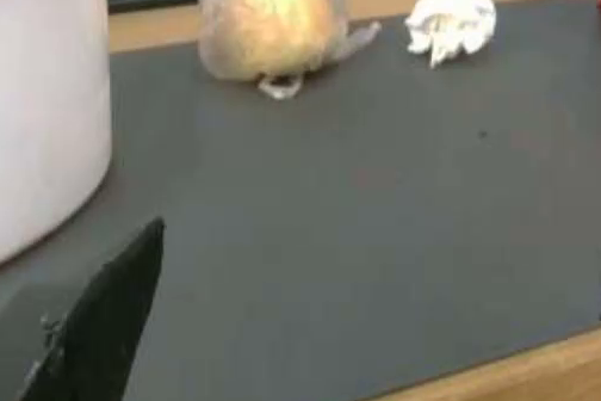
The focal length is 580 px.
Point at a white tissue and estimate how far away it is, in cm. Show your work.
Position in the image: (452, 19)
Edges: (410, 37), (496, 7)
Size in the image = √((496 - 410)² + (37 - 7)²) = 91 px
Physical size ≈ 6.2 cm
Distance = focal length × physical size / size in the image = 580 × 6.2 / 91 = 39.5 cm
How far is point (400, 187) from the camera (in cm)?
26.4
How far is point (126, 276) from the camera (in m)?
0.11
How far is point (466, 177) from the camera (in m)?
0.27
